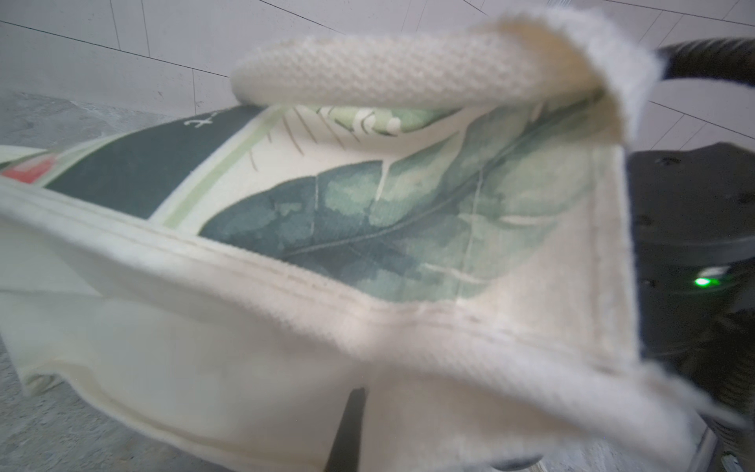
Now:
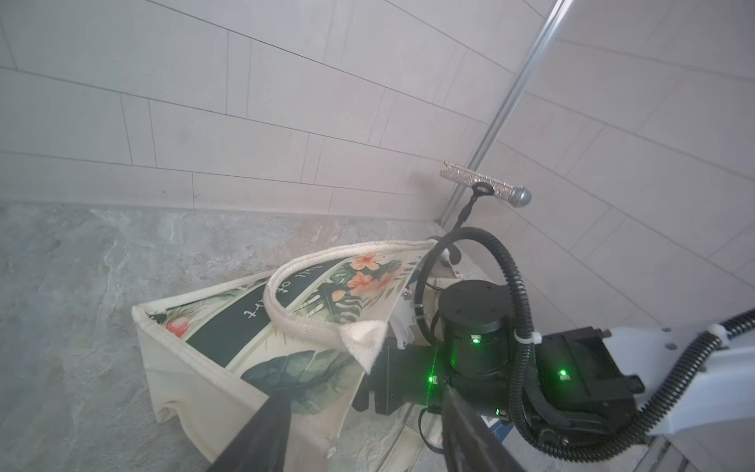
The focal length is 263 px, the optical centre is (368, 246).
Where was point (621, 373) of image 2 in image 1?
moved
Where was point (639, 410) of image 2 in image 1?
moved
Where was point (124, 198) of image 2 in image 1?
[113, 96]
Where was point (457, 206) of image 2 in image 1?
hidden
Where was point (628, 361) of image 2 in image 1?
moved
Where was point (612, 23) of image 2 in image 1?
out of view
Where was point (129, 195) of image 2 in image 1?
[119, 93]
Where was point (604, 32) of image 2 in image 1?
out of view
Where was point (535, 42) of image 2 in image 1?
out of view
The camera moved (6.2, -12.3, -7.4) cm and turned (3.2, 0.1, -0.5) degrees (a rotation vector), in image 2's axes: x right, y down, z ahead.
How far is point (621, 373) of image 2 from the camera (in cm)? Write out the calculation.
Match in image 1: it moved, so can't triangulate
Estimated depth ≈ 19.9 cm
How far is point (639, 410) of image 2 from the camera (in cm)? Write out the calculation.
Match in image 1: it moved, so can't triangulate
Estimated depth ≈ 18.4 cm
